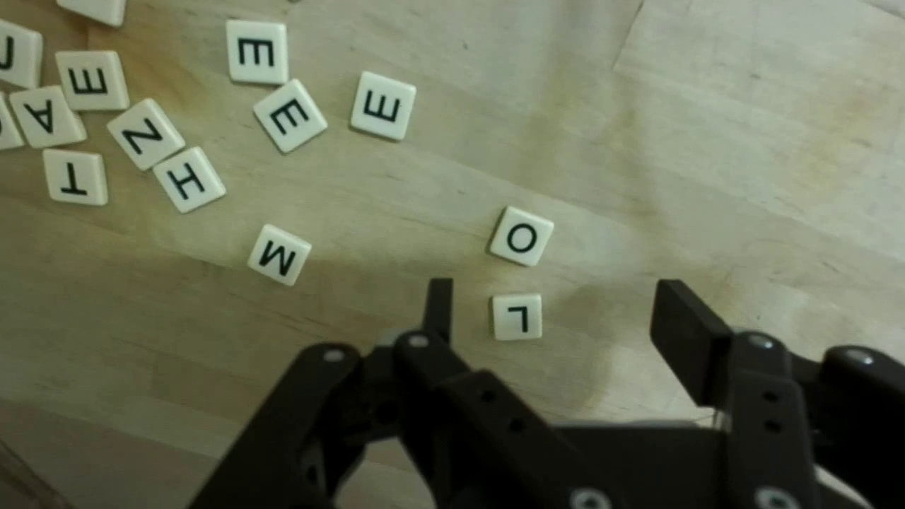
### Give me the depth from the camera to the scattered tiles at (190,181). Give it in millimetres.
~183 millimetres

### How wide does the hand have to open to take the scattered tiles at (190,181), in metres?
~0.020 metres

